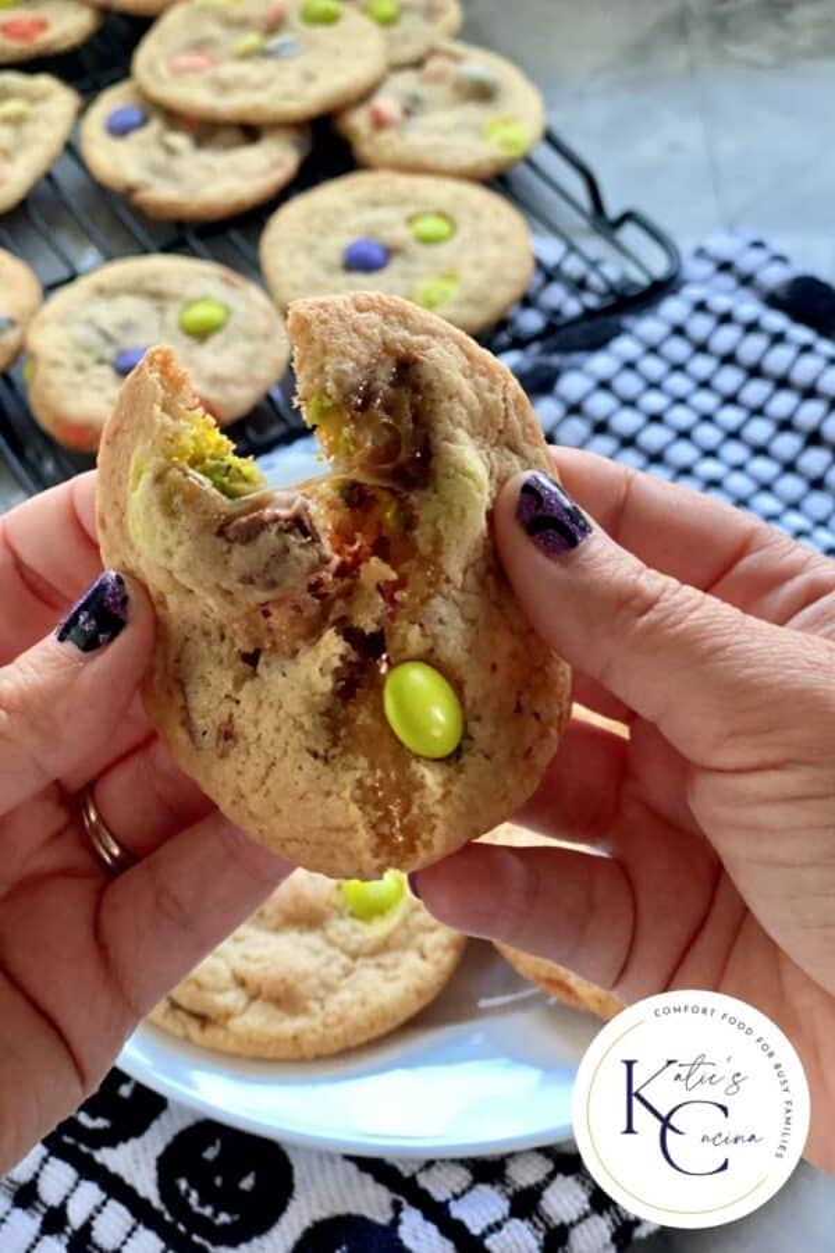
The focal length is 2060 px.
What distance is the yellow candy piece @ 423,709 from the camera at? 32.1 centimeters.
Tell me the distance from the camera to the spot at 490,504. 32.8 centimeters.
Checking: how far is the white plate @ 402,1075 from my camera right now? 41.9 centimeters.
